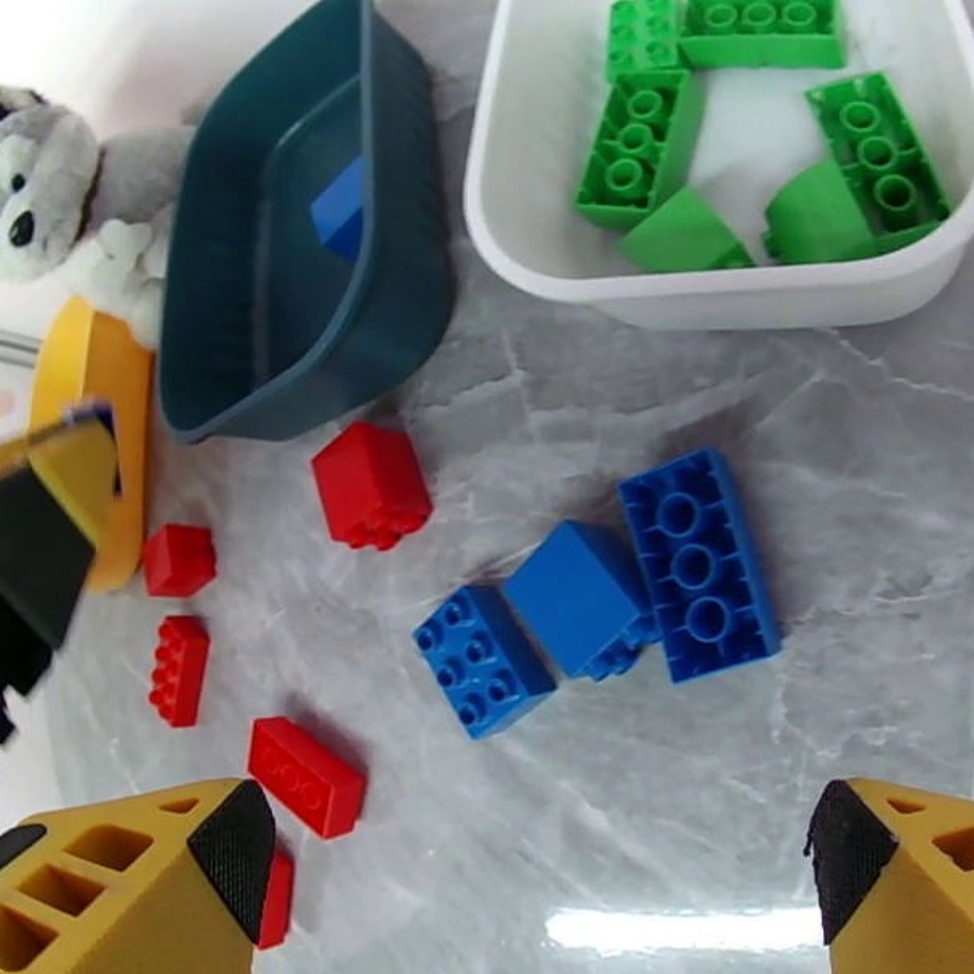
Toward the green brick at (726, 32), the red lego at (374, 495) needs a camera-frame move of 13.3 centimeters to the right, 17.5 centimeters up and 5.0 centimeters back.
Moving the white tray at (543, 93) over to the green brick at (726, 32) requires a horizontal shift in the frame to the right.
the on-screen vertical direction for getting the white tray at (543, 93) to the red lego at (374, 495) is down
